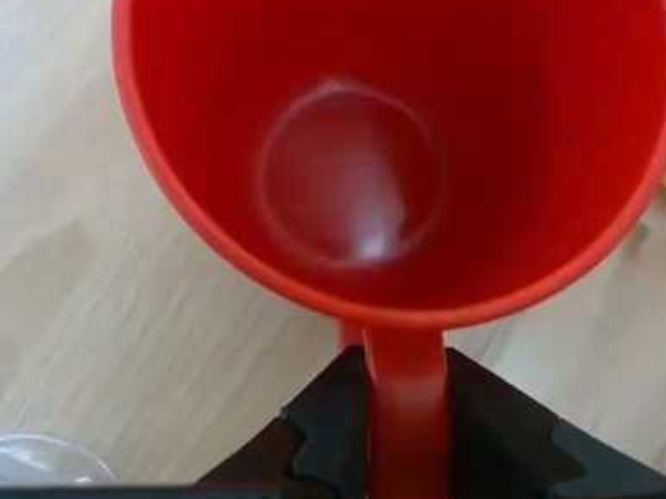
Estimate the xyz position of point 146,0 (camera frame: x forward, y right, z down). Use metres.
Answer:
(0.084, -0.027, -0.036)

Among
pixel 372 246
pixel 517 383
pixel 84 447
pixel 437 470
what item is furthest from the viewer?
pixel 517 383

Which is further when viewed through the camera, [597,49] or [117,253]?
[117,253]

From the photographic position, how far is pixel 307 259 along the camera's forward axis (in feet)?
0.48

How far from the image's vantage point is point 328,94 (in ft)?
0.49

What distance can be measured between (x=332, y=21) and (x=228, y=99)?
0.03 m

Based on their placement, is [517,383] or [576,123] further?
[517,383]

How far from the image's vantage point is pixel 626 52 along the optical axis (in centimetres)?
9.3

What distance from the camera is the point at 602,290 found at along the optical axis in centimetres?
32.4

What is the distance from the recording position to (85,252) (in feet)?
0.61

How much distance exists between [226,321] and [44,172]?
0.261 ft

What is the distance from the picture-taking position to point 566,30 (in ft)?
0.35

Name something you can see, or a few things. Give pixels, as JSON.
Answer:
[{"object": "clear cup", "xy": [18, 466]}]

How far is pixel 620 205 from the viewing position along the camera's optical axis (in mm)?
82

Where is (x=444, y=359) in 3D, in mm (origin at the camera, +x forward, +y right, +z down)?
(93, 19, 18)

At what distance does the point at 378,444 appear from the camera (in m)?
0.09

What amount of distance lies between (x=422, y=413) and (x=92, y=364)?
5.13 inches

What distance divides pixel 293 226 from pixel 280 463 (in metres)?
0.09
